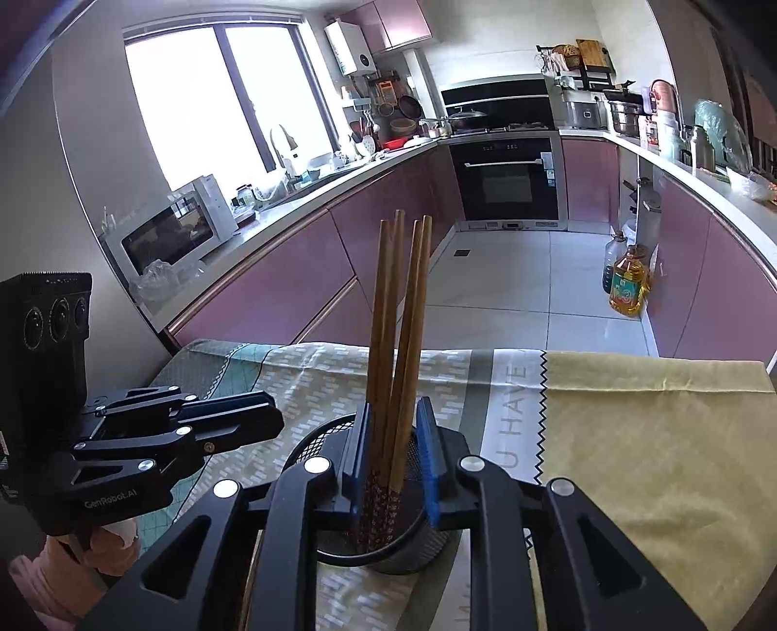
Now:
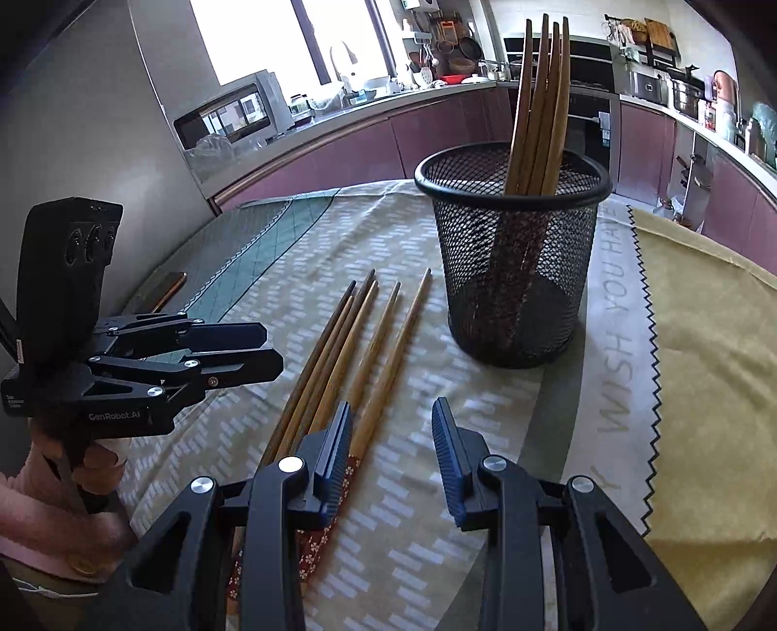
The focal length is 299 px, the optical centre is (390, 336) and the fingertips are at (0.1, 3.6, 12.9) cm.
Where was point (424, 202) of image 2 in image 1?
[337, 379]
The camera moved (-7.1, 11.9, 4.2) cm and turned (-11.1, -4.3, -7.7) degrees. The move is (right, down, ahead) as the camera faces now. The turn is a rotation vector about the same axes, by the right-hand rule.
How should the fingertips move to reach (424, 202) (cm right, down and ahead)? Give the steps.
Match in image 1: (337, 379)
Lens distortion: too large to triangulate
Estimated depth ≈ 28.8 cm
Right of the camera ≈ 3.6 cm
Down from the camera ≈ -14.0 cm
Offset = (right, down, depth) - fingertips = (3.6, -14.0, 28.8) - (0.1, 3.6, 12.9) = (3.5, -17.6, 15.9) cm
Is that point where the fingertips would close? no
